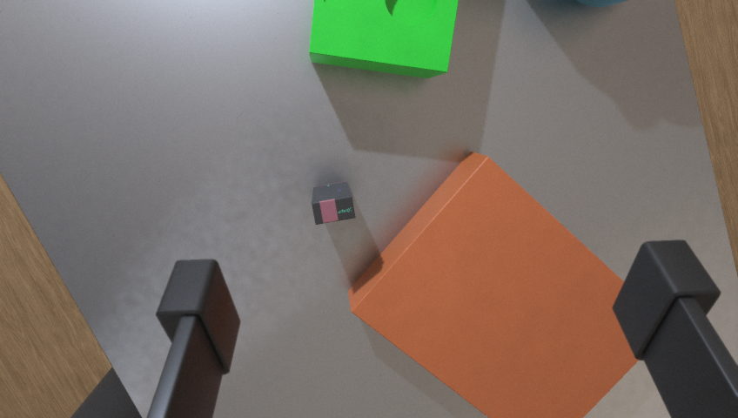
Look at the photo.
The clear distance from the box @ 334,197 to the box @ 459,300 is 2.3 inches.
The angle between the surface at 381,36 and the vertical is 90 deg.
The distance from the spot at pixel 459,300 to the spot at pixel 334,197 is 6.1 inches.
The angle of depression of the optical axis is 77 deg.
